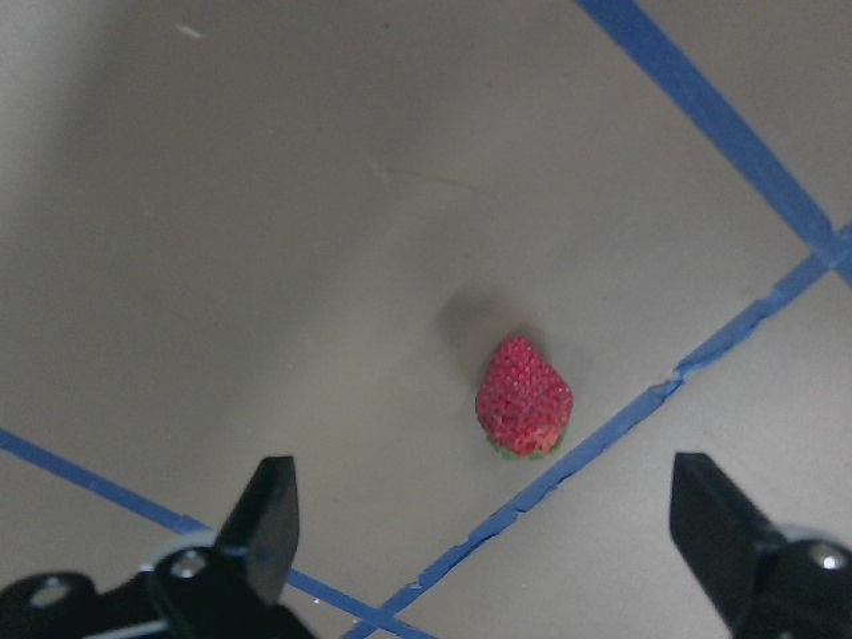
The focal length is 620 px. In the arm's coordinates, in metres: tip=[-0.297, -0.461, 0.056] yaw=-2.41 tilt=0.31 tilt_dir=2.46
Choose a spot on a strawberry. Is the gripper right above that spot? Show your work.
Strawberry: pixel (525, 402)
Spot straight below the gripper: (464, 344)
Gap right in the image ~ 0.017 m
Gap up in the image ~ -0.007 m
Image right, in the arm's axes = (cos(yaw), sin(yaw)) = (cos(-2.41), sin(-2.41)) = (-0.744, -0.668)
Image up, in the arm's axes = (-sin(yaw), cos(yaw)) = (0.668, -0.744)
Move = gap right * image right + gap up * image up = 0.017 * (-0.744, -0.668) + (-0.007) * (0.668, -0.744) = (-0.017, -0.006) m
Goal = tip + move = (-0.297, -0.461) + (-0.017, -0.006) = (-0.314, -0.467) m
Length of the move = sqrt((-0.017)**2 + (-0.006)**2) = 0.018 m
Lined up (within 0.02 m)? 0.018 < 0.02, so yes
